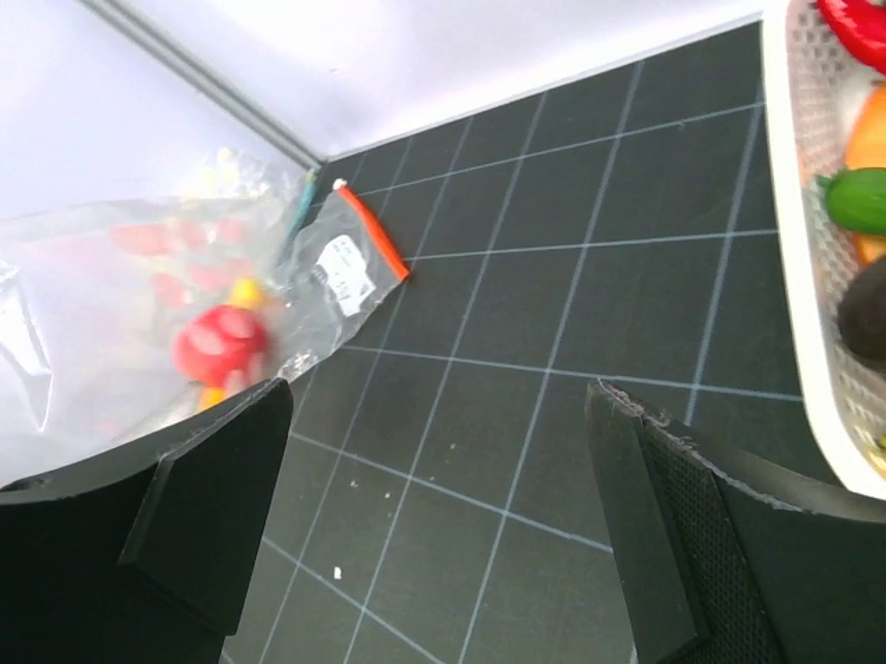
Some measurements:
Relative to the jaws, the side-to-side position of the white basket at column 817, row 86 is 20.7 centimeters right.
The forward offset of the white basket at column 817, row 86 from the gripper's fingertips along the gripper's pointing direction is 21.3 centimeters.
